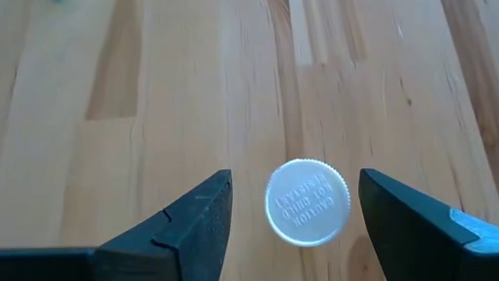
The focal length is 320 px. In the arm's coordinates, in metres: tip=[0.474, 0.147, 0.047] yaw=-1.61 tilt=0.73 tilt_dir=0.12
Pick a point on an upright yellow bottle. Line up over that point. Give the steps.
Upright yellow bottle: pixel (309, 202)
Going straight down, the gripper lands at: (301, 180)
Offset right in the image ≈ 0.003 m
Offset up in the image ≈ -0.009 m
Image right, in the arm's axes = (cos(yaw), sin(yaw)) = (cos(-1.61), sin(-1.61)) = (-0.039, -0.999)
Image up, in the arm's axes = (-sin(yaw), cos(yaw)) = (0.999, -0.039)
Move = offset right × image right + offset up × image up = 0.003 × (-0.039, -0.999) + (-0.009) × (0.999, -0.039) = (-0.009, -0.003) m
New position = tip + move = (0.474, 0.147) + (-0.009, -0.003) = (0.465, 0.144) m
Distance to move = √((-0.009)² + (-0.003)²) = 0.009 m
Lined up before the move (within 0.02 m)? 0.009 < 0.02, so yes
